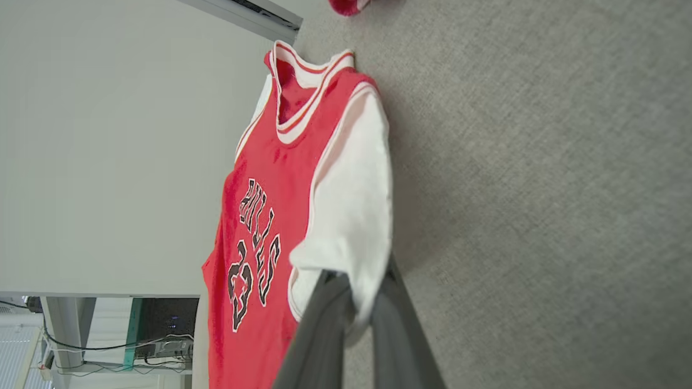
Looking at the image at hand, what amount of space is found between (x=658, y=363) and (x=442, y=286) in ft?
0.24

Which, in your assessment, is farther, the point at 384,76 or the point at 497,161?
the point at 384,76

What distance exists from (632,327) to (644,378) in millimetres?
13

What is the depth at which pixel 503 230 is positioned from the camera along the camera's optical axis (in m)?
0.12

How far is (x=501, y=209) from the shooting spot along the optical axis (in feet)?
0.39

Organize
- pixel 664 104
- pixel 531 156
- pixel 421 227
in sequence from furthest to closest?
pixel 421 227 > pixel 531 156 > pixel 664 104

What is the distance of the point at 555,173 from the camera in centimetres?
10.4

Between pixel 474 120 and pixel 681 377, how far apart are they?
106 mm

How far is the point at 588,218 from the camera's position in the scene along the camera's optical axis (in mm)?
94

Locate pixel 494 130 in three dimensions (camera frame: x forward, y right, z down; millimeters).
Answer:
(126, 62, -27)

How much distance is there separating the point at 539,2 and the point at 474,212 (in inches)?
3.50

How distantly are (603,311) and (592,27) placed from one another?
0.09 meters

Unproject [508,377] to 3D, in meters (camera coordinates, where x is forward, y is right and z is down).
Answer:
(0.111, 0.059, 0.067)

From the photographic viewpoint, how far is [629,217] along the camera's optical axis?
3.36 inches

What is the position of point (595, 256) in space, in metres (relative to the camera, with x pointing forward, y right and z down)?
(0.091, 0.077, 0.019)

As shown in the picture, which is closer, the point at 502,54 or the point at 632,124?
the point at 632,124

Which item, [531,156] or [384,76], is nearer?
[531,156]

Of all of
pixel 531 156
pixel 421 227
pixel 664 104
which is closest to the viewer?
pixel 664 104

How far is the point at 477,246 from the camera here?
4.98 inches

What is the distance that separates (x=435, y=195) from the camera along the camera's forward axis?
0.487ft

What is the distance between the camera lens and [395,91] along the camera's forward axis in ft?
0.61

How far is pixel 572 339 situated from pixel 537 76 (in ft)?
0.31

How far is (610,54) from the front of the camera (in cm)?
9.3
